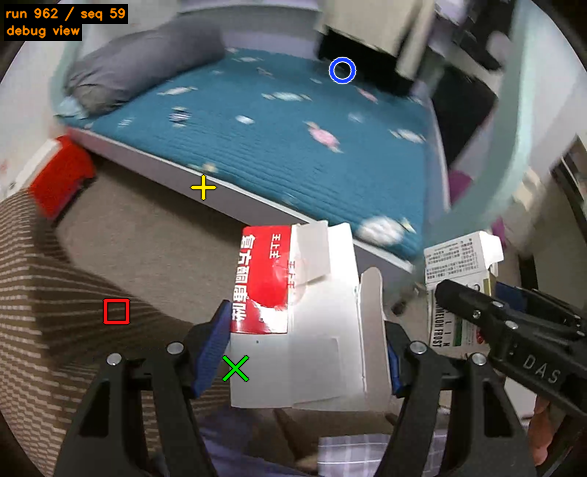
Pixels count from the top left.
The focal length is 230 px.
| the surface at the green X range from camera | 100 mm. |
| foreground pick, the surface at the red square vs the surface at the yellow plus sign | The surface at the red square. |
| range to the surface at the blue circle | 1048 mm. |
